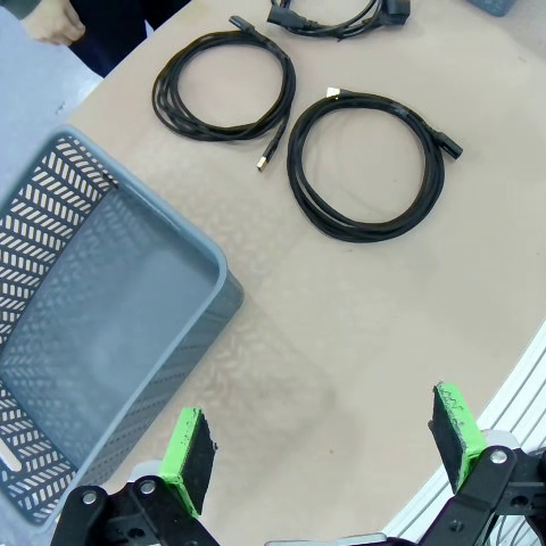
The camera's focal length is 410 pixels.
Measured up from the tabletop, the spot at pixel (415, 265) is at 0.0cm.
